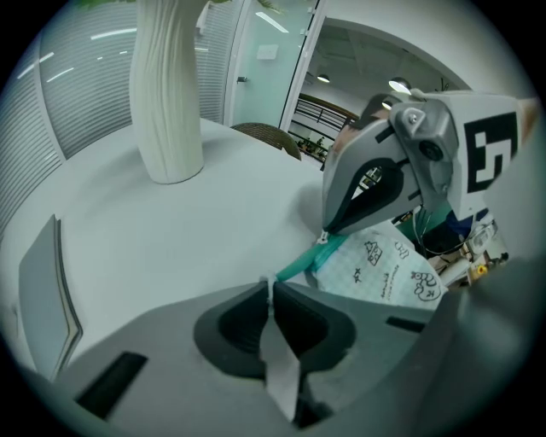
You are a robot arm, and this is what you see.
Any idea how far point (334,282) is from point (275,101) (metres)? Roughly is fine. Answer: 1.99 m
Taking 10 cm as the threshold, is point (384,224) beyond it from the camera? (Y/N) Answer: Y
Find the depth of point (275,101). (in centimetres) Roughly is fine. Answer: 132 cm
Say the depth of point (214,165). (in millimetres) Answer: 196 mm
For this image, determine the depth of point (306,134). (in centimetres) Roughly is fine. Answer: 215 cm
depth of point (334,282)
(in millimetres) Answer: 106 mm
